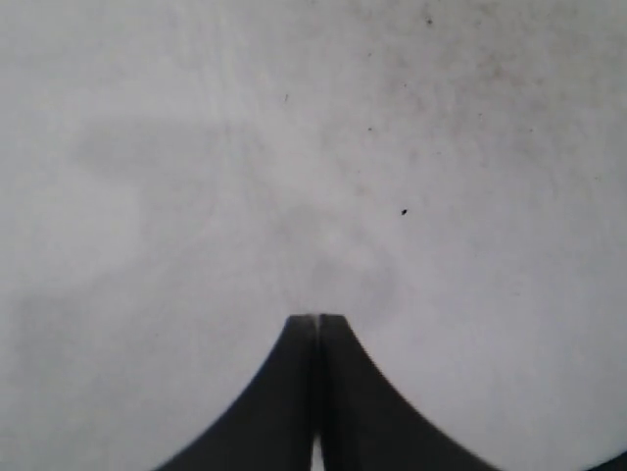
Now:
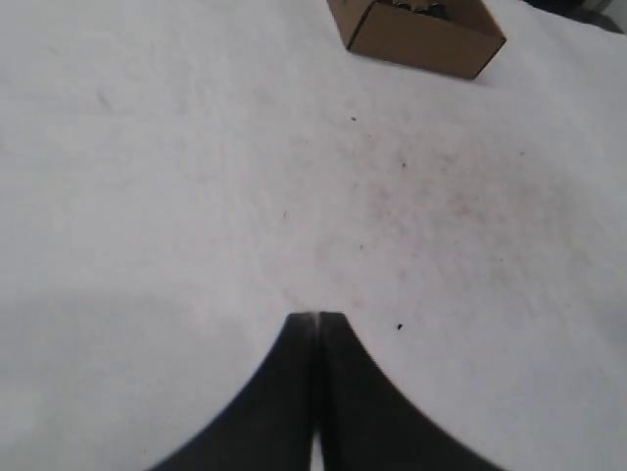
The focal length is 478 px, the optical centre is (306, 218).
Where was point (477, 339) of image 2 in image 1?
[488, 220]
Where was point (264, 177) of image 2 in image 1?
[263, 54]
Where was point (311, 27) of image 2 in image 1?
out of view
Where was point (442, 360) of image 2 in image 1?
[447, 244]
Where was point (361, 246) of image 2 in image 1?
[371, 129]
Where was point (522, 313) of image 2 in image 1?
[544, 190]
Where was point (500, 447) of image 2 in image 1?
[495, 324]
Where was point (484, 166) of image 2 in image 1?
[529, 13]
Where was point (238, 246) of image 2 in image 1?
[237, 139]
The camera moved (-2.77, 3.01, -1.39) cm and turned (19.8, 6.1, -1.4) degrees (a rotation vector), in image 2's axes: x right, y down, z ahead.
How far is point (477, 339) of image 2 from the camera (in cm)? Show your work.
In image 1: (488, 220)
Lens distortion: small
Without the rotation = (488, 220) rotated by (-19.8, -6.1, 1.4) degrees = (439, 393)
Parallax in y = 393 - 339 = 54 px
Pixels from centre = 393 - 218 = 175 px
Depth = (focal length * move down - pixels from centre * move ahead) / parallax = (478 * 3.01 - 175 * (-1.39)) / 54 = (1438.78 - (-243.25)) / 54 = 1682.03 / 54 = 31.1 cm
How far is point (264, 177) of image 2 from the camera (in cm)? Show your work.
In image 1: (263, 54)
Lens distortion: small
Without the rotation = (263, 54) rotated by (-19.8, -6.1, 1.4) degrees = (216, 223)
Parallax in x = 216 - 264 = -48 px
Pixels from centre = 216 - 306 = -90 px
Depth = (focal length * move right - pixels from centre * move ahead) / parallax = (478 * (-2.77) - (-90) * (-1.39)) / (-48) = (-1324.06 - 125.1) / (-48) = -1449.16 / (-48) = 30.2 cm
